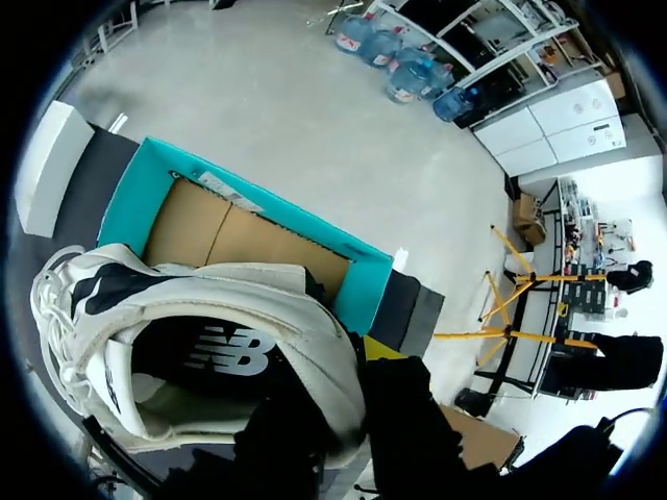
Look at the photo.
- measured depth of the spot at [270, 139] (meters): 1.11
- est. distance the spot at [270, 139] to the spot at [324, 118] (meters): 0.40
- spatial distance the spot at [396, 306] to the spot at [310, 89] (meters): 1.55
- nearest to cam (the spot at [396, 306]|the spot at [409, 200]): spot at [396, 306]
